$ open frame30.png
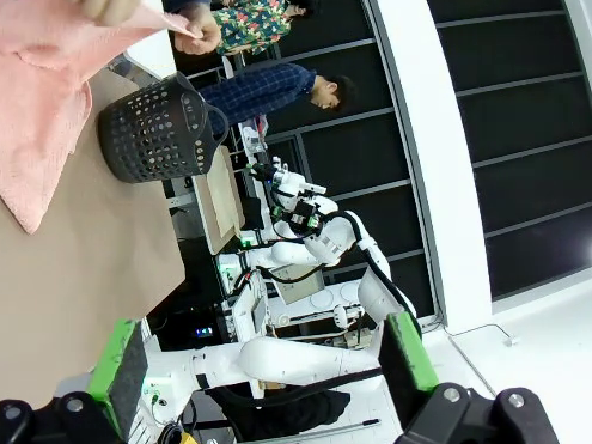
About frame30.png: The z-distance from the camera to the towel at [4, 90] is 0.5 m.
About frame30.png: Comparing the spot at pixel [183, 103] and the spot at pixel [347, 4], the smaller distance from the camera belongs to the spot at pixel [183, 103].
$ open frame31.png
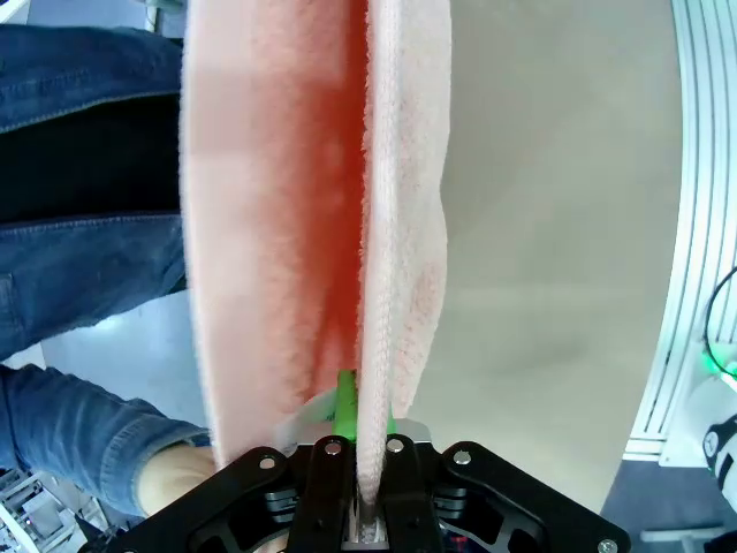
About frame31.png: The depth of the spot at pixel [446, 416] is 0.5 m.
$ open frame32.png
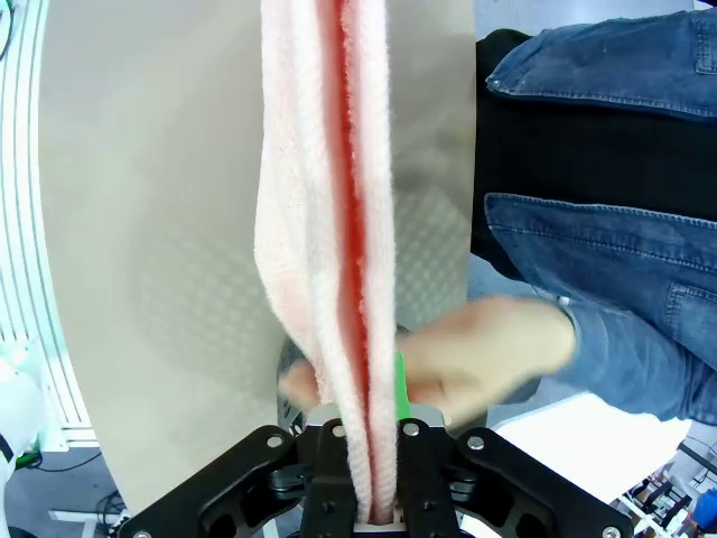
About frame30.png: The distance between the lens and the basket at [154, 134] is 0.8 m.
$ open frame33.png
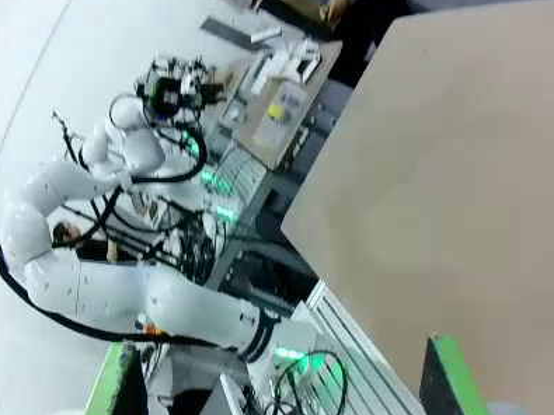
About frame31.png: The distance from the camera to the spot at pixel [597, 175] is 0.4 m.
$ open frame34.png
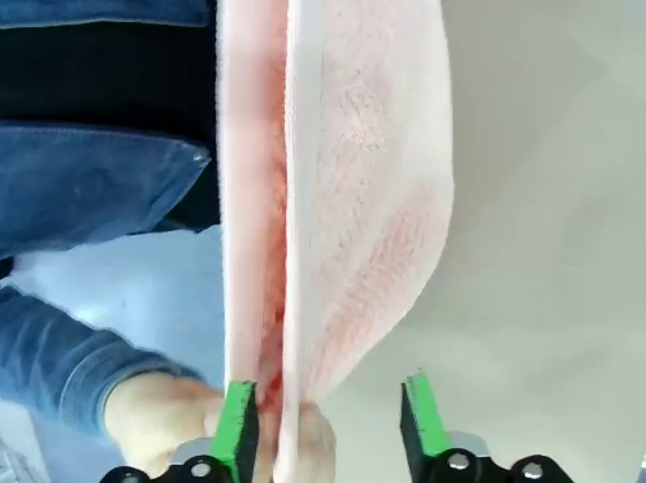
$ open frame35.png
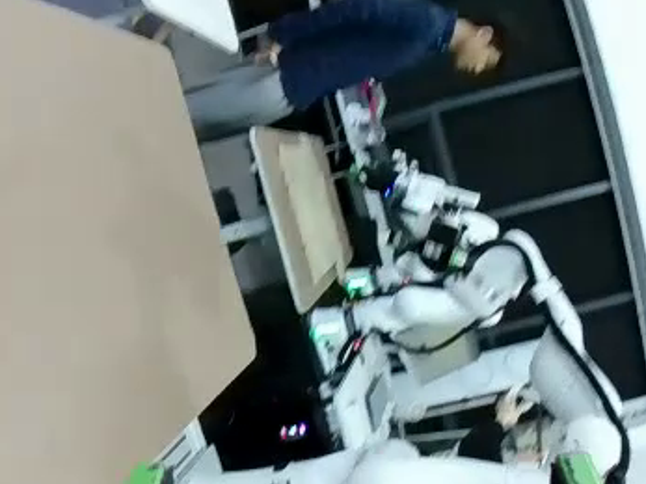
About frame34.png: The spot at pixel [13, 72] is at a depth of 0.4 m.
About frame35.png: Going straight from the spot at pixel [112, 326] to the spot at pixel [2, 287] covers 0.2 m.
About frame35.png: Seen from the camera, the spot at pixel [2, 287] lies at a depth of 0.6 m.
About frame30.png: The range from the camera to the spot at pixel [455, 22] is 4.4 m.
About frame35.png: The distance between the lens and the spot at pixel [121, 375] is 0.8 m.
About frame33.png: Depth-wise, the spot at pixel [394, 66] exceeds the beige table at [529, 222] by 0.5 m.
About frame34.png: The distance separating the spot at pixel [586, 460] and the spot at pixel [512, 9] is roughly 0.5 m.
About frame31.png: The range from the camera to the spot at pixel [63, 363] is 2.5 m.
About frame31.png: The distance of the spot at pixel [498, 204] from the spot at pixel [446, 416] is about 0.3 m.
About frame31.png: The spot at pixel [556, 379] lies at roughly 0.5 m from the camera.
